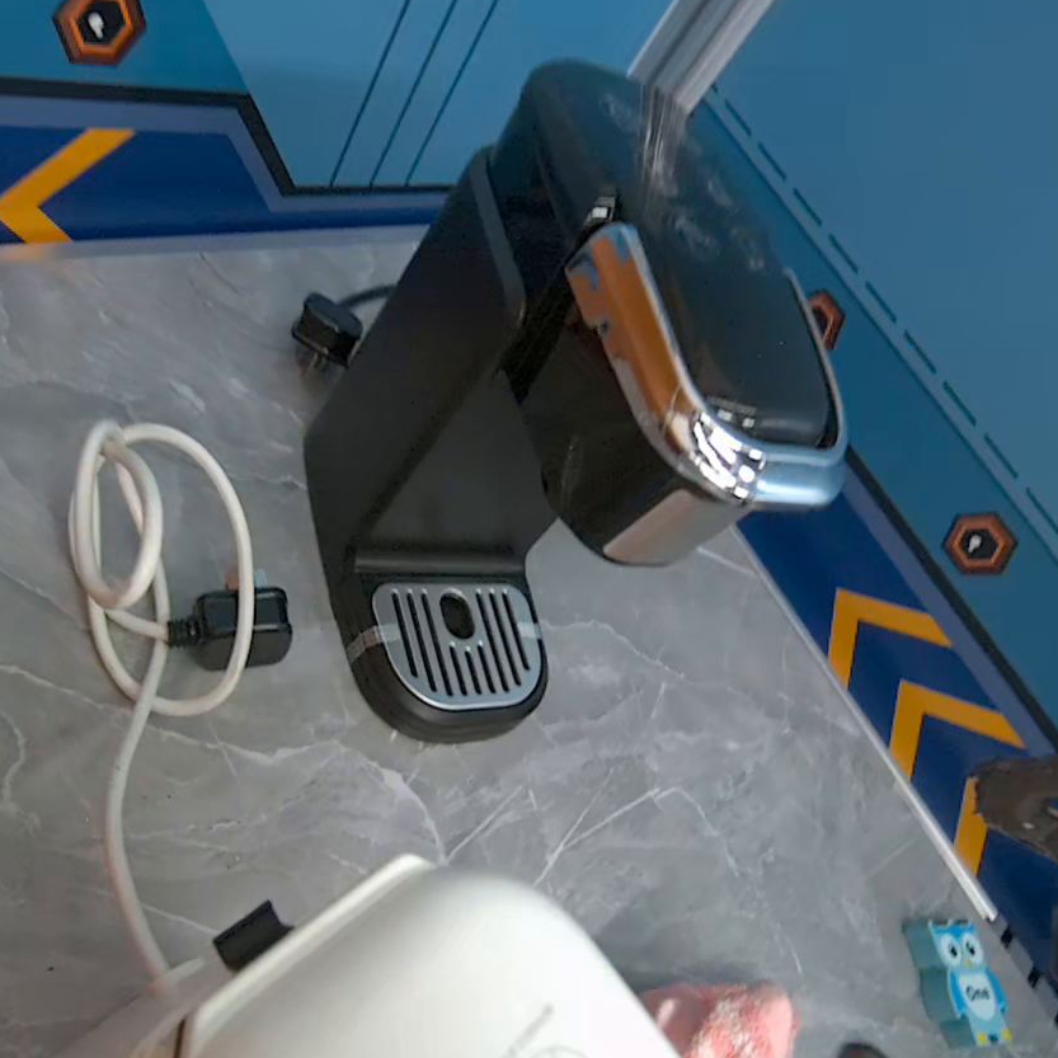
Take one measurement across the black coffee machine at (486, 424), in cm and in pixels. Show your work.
Actual size ≈ 25.2 cm
Edges: (318, 543), (762, 230)
Size in pixels = √((762 − 318)² + (543 − 230)²) = 543 px
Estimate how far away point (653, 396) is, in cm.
28.6
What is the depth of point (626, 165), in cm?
31.3
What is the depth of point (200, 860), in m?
0.369
